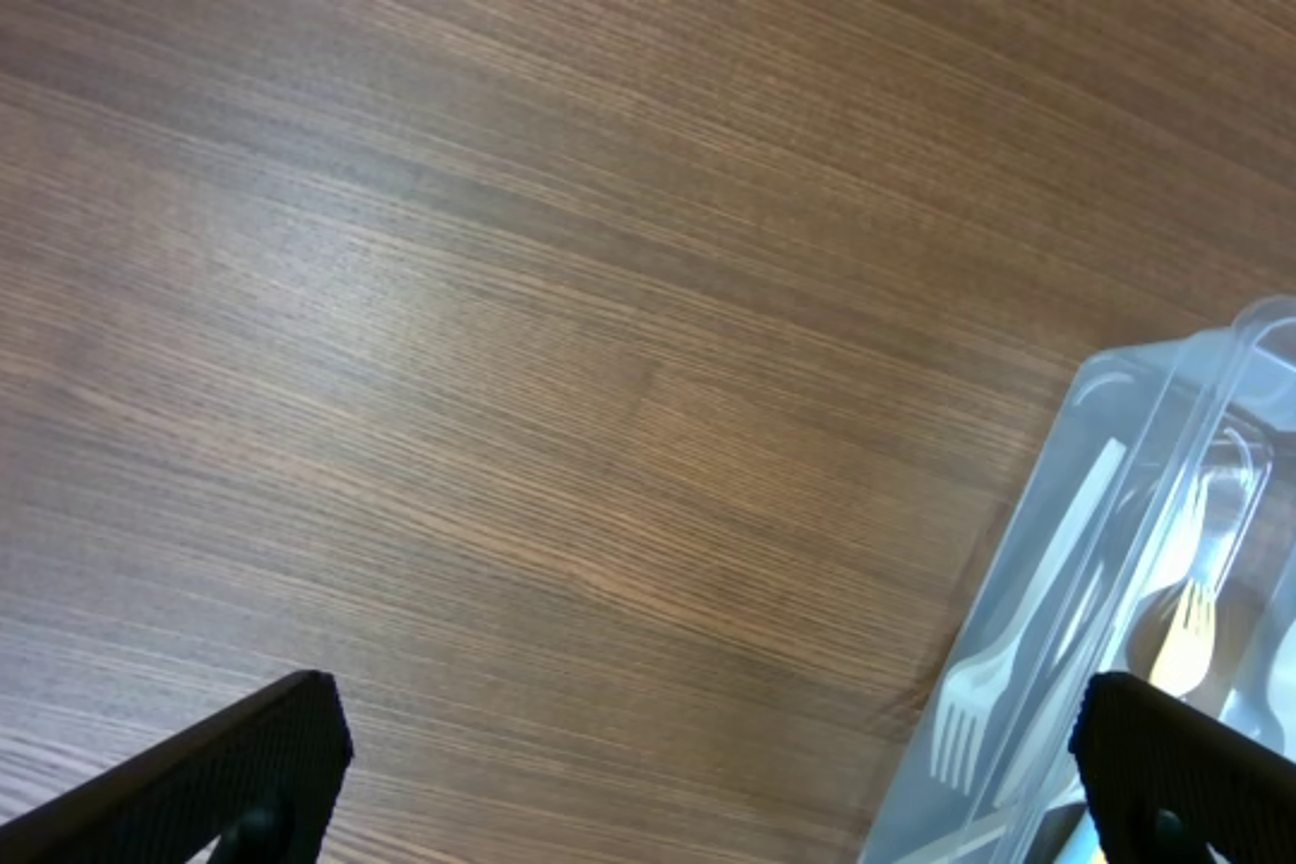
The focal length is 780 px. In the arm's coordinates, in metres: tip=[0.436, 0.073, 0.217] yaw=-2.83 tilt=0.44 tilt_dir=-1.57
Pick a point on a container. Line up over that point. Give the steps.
Container: pixel (1258, 471)
Spot straight below the gripper: (637, 494)
Error right in the picture ~ 0.286 m
Error up in the picture ~ 0.009 m
Picture right, in the arm's axes = (cos(yaw), sin(yaw)) = (cos(-2.83), sin(-2.83)) = (-0.952, -0.307)
Picture up, in the arm's axes = (-sin(yaw), cos(yaw)) = (0.307, -0.952)
Move = error right * picture right + error up * picture up = 0.286 * (-0.952, -0.307) + 0.009 * (0.307, -0.952) = (-0.270, -0.096) m
Goal = tip + move = (0.436, 0.073) + (-0.270, -0.096) = (0.166, -0.023) m
Length of the move = sqrt((-0.270)**2 + (-0.096)**2) = 0.287 m
Already lined up (within 0.02 m)? 0.287 >= 0.02, so no
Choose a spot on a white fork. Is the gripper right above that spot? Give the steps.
White fork: pixel (975, 682)
Spot straight below the gripper: (637, 494)
Error right in the picture ~ 0.150 m
Error up in the picture ~ -0.085 m
Picture right, in the arm's axes = (cos(yaw), sin(yaw)) = (cos(-2.83), sin(-2.83)) = (-0.952, -0.307)
Picture up, in the arm's axes = (-sin(yaw), cos(yaw)) = (0.307, -0.952)
Move = error right * picture right + error up * picture up = 0.150 * (-0.952, -0.307) + (-0.085) * (0.307, -0.952) = (-0.169, 0.035) m
Goal = tip + move = (0.436, 0.073) + (-0.169, 0.035) = (0.267, 0.108) m
Length of the move = sqrt((-0.169)**2 + 0.035**2) = 0.173 m
Lined up (within 0.02 m)? 0.173 >= 0.02, so no
